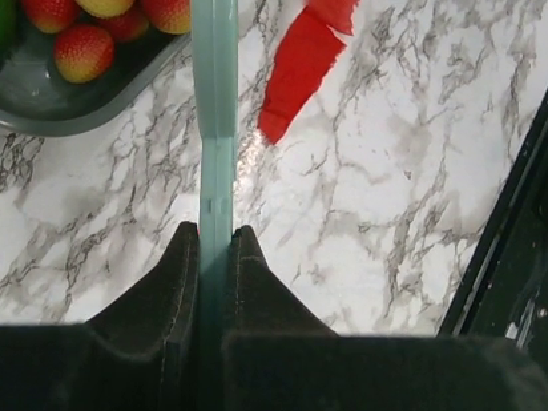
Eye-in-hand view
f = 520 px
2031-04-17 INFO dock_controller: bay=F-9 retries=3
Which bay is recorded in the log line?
The log line records bay F-9.

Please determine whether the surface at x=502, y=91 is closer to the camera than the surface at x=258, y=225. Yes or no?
No.

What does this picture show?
A dark gripper holds a pale green bar over a white and grey marbled surface, with a container of red and yellow fruit at the upper left and a red piece of material near the top.

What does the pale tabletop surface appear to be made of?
Marble or a marble-look laminate

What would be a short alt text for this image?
Gripper holding pale green bar above marbled surface

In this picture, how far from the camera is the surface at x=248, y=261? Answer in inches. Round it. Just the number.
4

